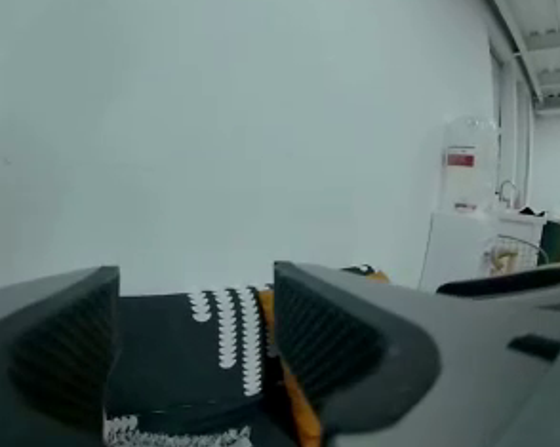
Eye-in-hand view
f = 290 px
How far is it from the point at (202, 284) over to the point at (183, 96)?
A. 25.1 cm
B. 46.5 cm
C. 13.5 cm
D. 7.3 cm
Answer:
B
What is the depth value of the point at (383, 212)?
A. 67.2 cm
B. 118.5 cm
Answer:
B
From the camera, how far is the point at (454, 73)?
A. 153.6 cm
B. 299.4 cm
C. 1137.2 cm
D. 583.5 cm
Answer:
A
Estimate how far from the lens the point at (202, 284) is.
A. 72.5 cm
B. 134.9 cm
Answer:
A
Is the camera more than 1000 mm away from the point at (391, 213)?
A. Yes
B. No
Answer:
A
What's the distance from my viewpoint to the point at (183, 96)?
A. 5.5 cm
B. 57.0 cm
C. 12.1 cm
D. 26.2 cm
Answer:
B
